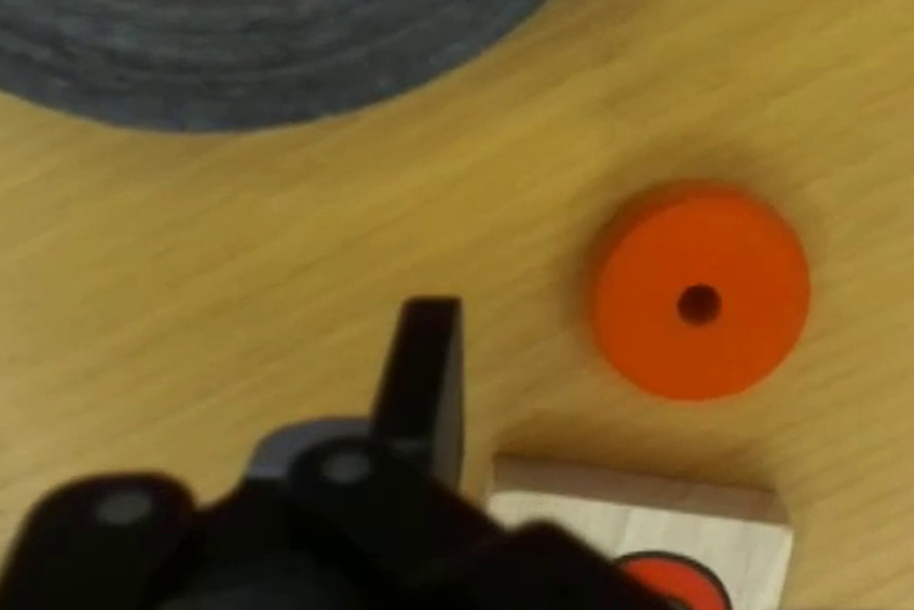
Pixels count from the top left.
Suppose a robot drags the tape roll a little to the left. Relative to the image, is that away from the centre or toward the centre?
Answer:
away from the centre
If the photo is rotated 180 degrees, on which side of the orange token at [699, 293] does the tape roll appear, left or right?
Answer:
right
